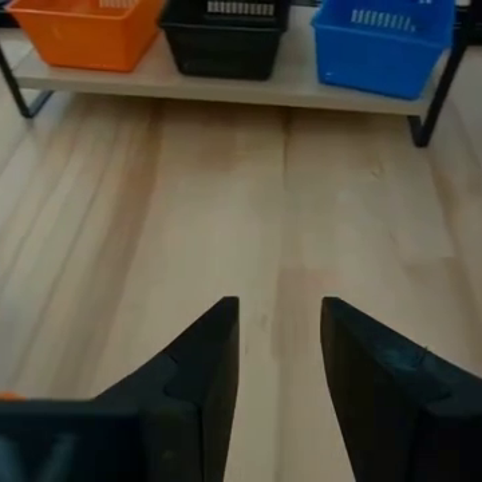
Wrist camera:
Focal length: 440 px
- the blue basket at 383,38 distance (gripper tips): 32.1 cm
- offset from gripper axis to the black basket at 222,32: 3.3 cm to the left, then 9.9 cm up
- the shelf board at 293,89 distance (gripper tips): 33.7 cm
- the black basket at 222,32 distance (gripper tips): 32.5 cm
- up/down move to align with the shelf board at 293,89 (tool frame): 5.4 cm up
